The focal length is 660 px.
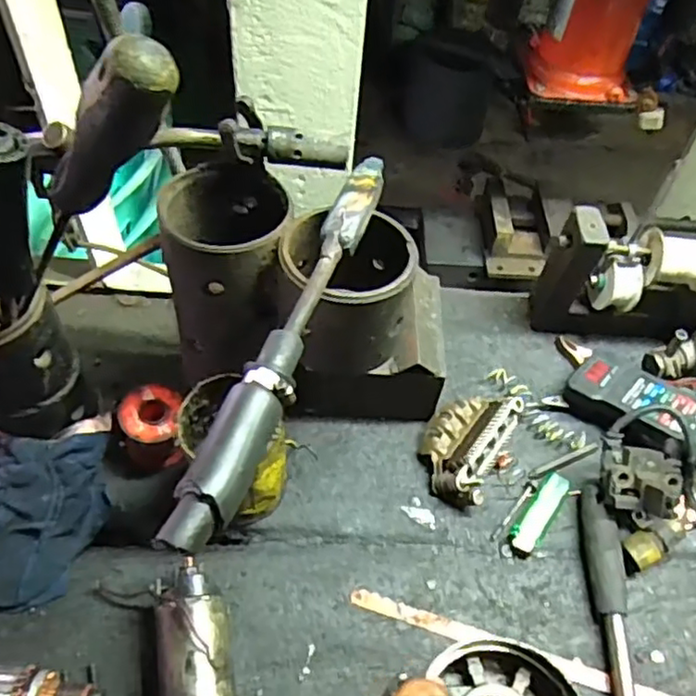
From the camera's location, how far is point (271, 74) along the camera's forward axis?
0.67 metres

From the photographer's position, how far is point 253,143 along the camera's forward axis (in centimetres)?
45.0

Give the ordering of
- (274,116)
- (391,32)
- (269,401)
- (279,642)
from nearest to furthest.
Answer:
(269,401) < (279,642) < (274,116) < (391,32)

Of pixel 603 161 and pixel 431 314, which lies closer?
pixel 431 314

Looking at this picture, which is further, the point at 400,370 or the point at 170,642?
the point at 400,370

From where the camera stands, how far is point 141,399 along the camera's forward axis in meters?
0.55

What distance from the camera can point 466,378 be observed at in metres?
0.65

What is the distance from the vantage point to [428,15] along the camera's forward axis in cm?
233.4

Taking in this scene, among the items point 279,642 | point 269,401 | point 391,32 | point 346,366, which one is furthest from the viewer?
point 391,32

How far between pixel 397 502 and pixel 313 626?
12.1cm

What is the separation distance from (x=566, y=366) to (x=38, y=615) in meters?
0.52

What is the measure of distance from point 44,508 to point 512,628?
0.37 m

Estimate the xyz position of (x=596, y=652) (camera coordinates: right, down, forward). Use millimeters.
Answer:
(189, 231, 504)

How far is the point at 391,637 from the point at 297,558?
0.311 ft

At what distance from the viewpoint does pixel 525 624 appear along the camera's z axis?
51.5 cm

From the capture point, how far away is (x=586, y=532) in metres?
0.54

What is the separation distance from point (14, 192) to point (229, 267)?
138 millimetres

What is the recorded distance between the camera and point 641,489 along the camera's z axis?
20.95 inches

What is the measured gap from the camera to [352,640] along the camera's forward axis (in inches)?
19.87

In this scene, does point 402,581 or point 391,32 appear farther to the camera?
point 391,32

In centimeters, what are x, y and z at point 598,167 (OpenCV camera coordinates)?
(85.5, -61.4, 226.5)

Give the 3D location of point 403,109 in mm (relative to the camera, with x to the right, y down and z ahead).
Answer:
(194, -825, 2297)

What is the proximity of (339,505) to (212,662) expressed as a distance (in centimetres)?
16.0
